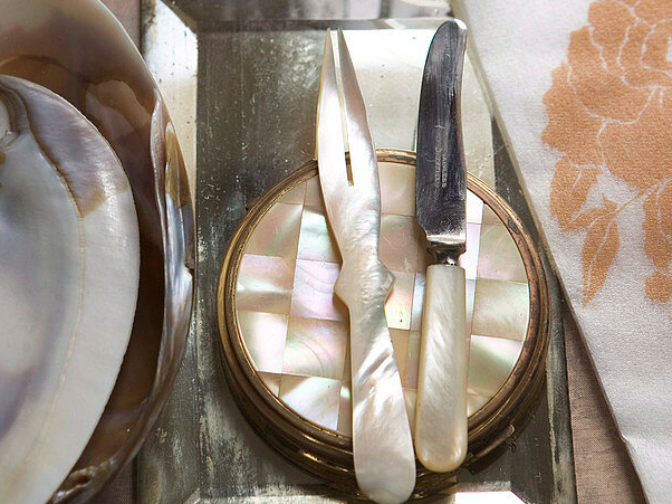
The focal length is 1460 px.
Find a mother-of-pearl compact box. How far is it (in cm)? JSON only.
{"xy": [314, 320], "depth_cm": 36.8}
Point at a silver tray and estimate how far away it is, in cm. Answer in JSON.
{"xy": [231, 163], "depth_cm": 40.5}
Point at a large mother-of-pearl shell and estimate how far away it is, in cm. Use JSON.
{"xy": [145, 151], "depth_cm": 36.4}
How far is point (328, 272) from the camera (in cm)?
37.4
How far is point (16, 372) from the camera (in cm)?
33.8
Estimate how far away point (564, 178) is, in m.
0.40
